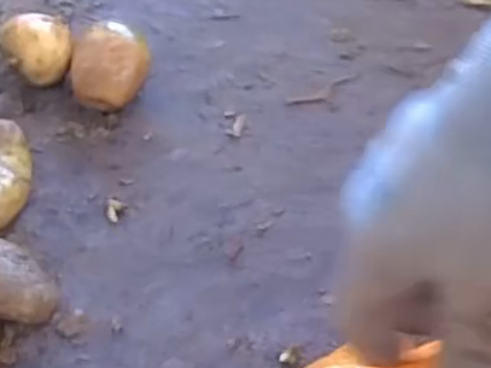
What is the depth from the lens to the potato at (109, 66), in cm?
70.5
